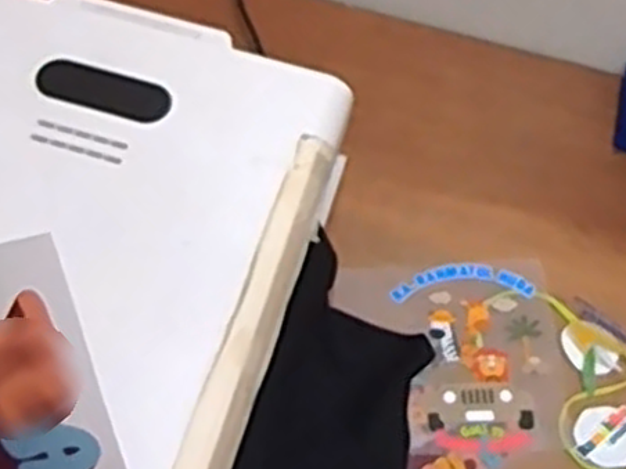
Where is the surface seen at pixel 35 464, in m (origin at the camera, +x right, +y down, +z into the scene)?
(-0.078, 0.064, 0.252)

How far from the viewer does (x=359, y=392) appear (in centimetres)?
84.9

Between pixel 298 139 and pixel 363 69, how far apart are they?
12.16 inches

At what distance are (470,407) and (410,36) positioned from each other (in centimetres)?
45.9

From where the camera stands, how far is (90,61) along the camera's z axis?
818 millimetres

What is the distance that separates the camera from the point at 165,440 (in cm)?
66.8

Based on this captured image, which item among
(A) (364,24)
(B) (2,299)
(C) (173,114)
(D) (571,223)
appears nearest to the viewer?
(B) (2,299)

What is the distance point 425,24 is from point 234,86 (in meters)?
0.374

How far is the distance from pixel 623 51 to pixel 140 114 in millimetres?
573

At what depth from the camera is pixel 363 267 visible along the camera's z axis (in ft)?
3.083

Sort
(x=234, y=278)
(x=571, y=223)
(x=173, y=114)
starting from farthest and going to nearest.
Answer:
1. (x=571, y=223)
2. (x=173, y=114)
3. (x=234, y=278)

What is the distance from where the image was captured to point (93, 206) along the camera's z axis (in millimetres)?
758

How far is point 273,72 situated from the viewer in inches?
32.86

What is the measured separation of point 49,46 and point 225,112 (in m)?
0.172

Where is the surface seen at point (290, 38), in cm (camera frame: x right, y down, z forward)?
(-2.8, -23.0, 110.3)

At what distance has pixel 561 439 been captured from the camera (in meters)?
0.868

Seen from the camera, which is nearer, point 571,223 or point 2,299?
point 2,299

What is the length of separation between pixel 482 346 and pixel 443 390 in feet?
0.201

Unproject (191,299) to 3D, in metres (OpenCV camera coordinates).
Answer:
(-0.095, 0.051, 0.719)

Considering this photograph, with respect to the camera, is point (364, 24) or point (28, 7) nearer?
point (28, 7)

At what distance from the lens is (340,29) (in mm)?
1101

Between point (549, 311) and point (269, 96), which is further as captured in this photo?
point (549, 311)

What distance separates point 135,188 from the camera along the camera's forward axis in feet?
2.514
